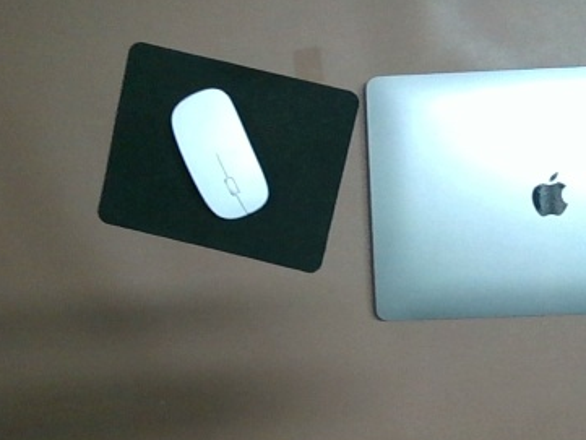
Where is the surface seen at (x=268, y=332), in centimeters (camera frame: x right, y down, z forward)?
(-2.1, 10.2, 56.9)

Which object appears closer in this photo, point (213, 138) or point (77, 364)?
point (213, 138)

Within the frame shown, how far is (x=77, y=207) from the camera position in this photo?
0.587 meters

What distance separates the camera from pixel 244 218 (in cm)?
56.6

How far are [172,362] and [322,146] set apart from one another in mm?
239

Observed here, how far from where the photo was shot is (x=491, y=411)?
544 millimetres

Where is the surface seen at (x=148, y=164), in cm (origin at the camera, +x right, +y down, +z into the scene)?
(-12.6, -4.8, 57.5)

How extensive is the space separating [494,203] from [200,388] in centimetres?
31.3

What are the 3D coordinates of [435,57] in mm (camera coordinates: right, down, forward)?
(122, -138, 534)

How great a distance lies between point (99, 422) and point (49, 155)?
250 millimetres

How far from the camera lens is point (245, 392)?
22.66 inches

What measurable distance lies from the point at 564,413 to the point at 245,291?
0.307 meters

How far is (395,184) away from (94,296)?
290mm

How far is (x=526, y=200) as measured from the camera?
20.66 inches

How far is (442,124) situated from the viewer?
0.532 metres

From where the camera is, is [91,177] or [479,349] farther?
[91,177]

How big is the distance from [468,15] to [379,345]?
0.295 meters

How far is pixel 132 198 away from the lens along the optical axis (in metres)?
0.579

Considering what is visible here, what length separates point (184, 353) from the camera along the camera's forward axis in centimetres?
58.1

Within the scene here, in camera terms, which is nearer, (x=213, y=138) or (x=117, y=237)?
(x=213, y=138)

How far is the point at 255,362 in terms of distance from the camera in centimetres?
57.3
